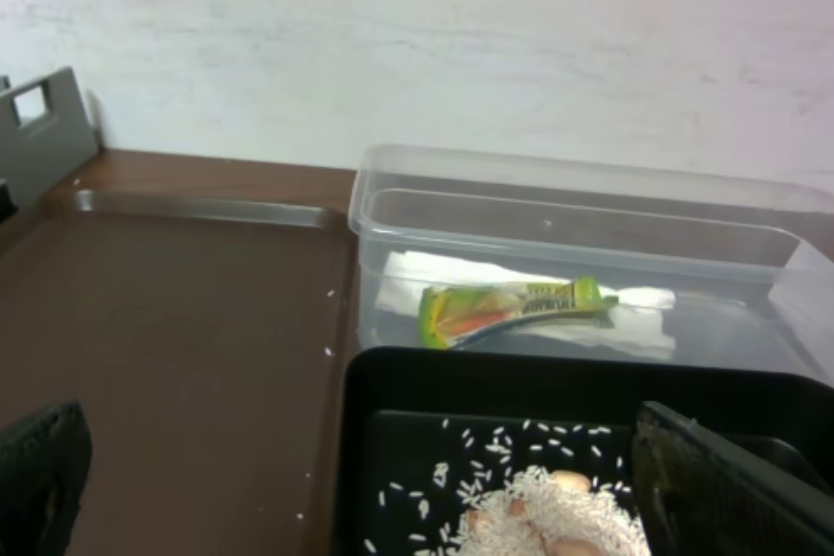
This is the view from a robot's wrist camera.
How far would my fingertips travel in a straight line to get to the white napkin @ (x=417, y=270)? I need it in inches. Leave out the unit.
8.9
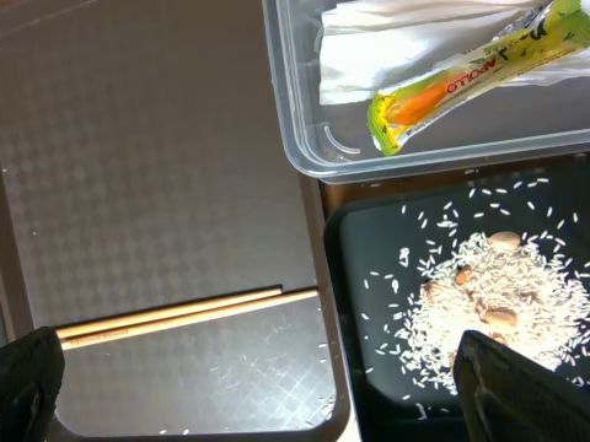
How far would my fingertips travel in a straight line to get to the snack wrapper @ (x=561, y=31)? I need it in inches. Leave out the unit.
10.3
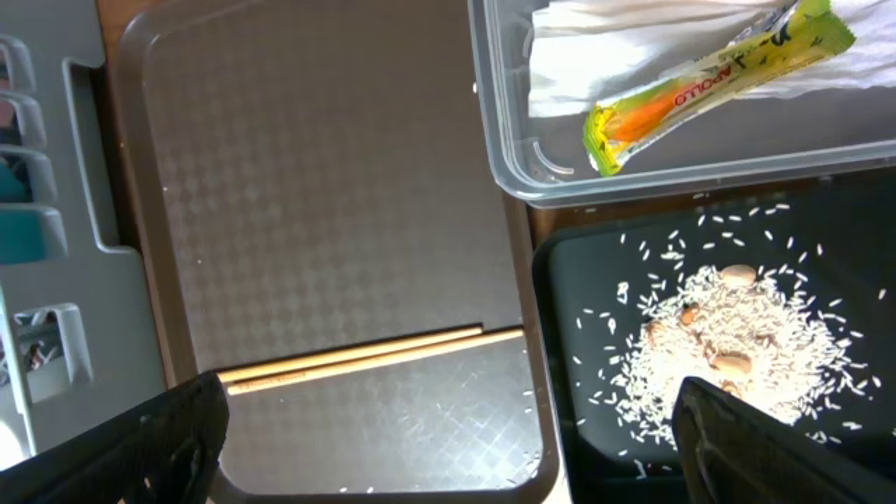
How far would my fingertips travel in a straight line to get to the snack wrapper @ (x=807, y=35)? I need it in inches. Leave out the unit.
10.4
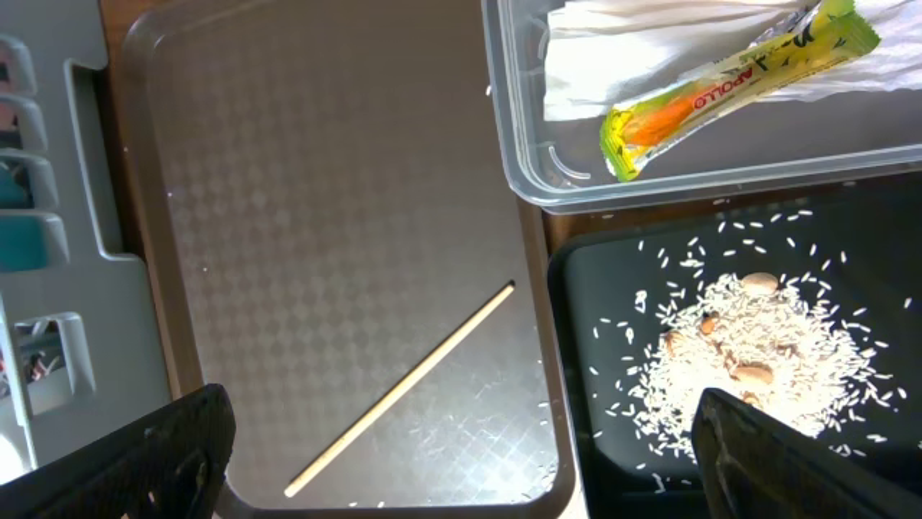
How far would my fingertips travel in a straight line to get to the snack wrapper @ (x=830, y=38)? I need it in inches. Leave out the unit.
10.4
